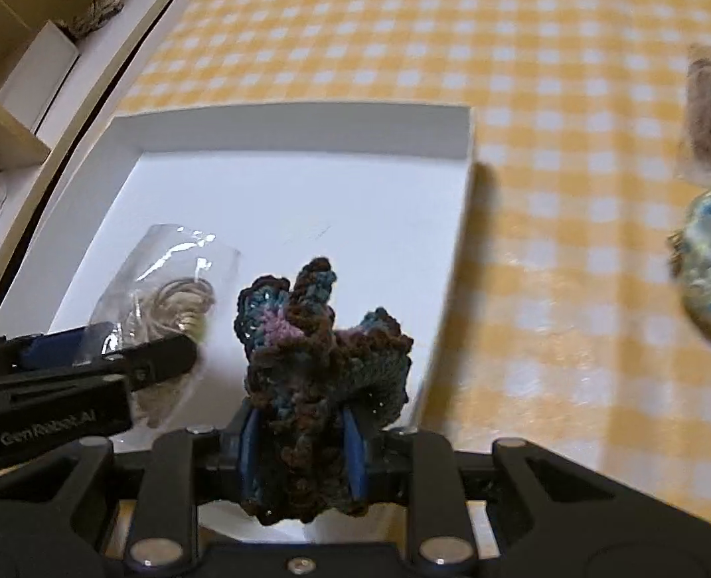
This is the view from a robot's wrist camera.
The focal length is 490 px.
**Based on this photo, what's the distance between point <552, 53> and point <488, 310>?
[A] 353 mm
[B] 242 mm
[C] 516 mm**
B

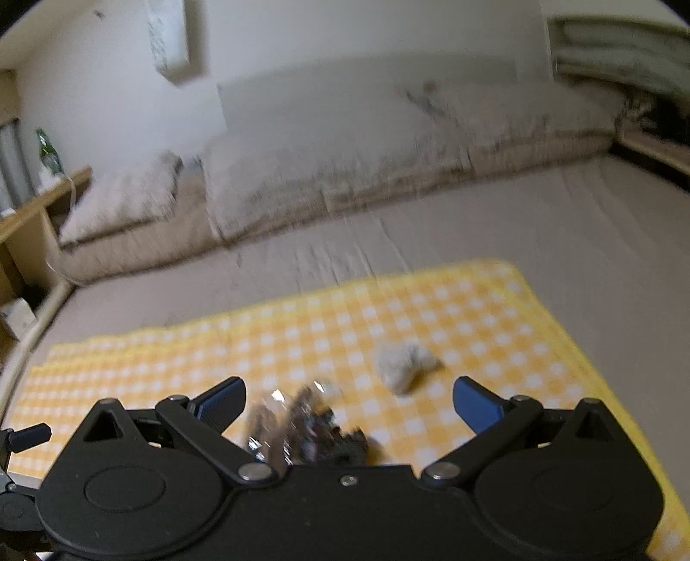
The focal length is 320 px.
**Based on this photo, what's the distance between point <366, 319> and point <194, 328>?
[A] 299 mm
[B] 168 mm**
A

